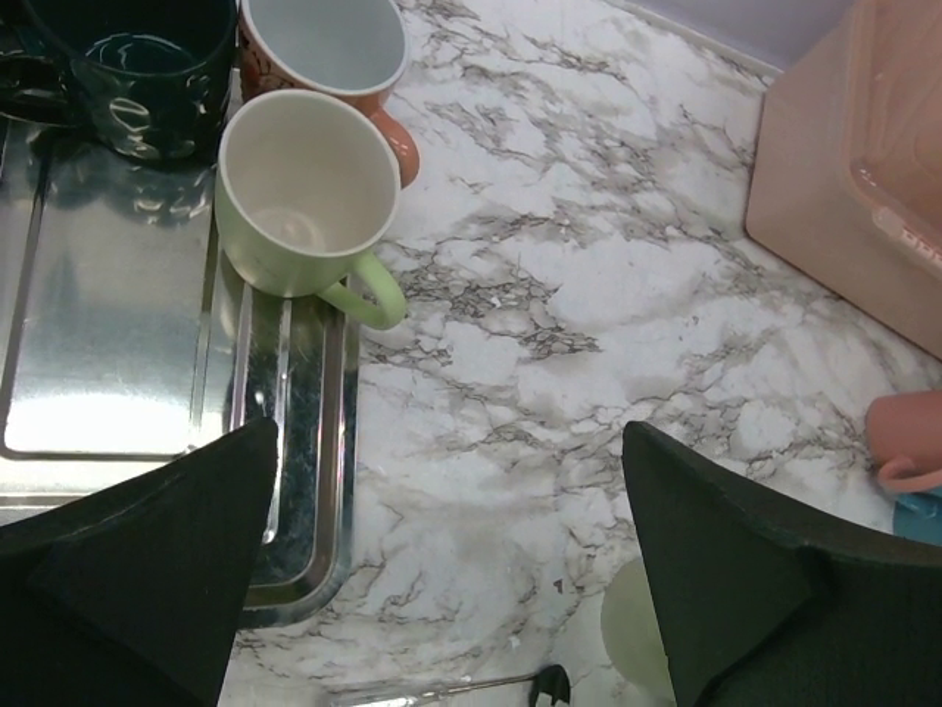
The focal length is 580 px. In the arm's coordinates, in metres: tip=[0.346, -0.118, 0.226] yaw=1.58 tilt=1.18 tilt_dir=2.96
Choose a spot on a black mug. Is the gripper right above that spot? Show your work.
Black mug: at (162, 99)
Going straight down, the gripper lands at: (313, 481)
Offset right in the image ≈ -0.095 m
Offset up in the image ≈ 0.177 m
Image right, in the arm's axes = (cos(yaw), sin(yaw)) = (cos(1.58), sin(1.58)) = (-0.009, 1.000)
Image up, in the arm's axes = (-sin(yaw), cos(yaw)) = (-1.000, -0.009)
Move = offset right · image right + offset up · image up = -0.095 · (-0.009, 1.000) + 0.177 · (-1.000, -0.009) = (-0.176, -0.097) m
Target = tip + move = (0.346, -0.118) + (-0.176, -0.097) = (0.170, -0.215) m
Length of the move = √((-0.176)² + (-0.097)²) = 0.201 m
Lined up (within 0.02 m)? 0.201 ≥ 0.02, so no
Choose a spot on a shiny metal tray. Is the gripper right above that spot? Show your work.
Shiny metal tray: at (142, 352)
Going straight down, the gripper lands at: (313, 481)
Offset right in the image ≈ -0.095 m
Offset up in the image ≈ 0.066 m
Image right, in the arm's axes = (cos(yaw), sin(yaw)) = (cos(1.58), sin(1.58)) = (-0.009, 1.000)
Image up, in the arm's axes = (-sin(yaw), cos(yaw)) = (-1.000, -0.009)
Move = offset right · image right + offset up · image up = -0.095 · (-0.009, 1.000) + 0.066 · (-1.000, -0.009) = (-0.065, -0.096) m
Target = tip + move = (0.346, -0.118) + (-0.065, -0.096) = (0.281, -0.214) m
Length of the move = √((-0.065)² + (-0.096)²) = 0.116 m
Lined up (within 0.02 m)? 0.116 ≥ 0.02, so no
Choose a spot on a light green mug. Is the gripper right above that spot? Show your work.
Light green mug: at (309, 187)
Going straight down, the gripper lands at: (313, 481)
Offset right in the image ≈ -0.018 m
Offset up in the image ≈ 0.169 m
Image right, in the arm's axes = (cos(yaw), sin(yaw)) = (cos(1.58), sin(1.58)) = (-0.009, 1.000)
Image up, in the arm's axes = (-sin(yaw), cos(yaw)) = (-1.000, -0.009)
Move = offset right · image right + offset up · image up = -0.018 · (-0.009, 1.000) + 0.169 · (-1.000, -0.009) = (-0.169, -0.020) m
Target = tip + move = (0.346, -0.118) + (-0.169, -0.020) = (0.177, -0.138) m
Length of the move = √((-0.169)² + (-0.020)²) = 0.170 m
Lined up (within 0.02 m)? 0.170 ≥ 0.02, so no
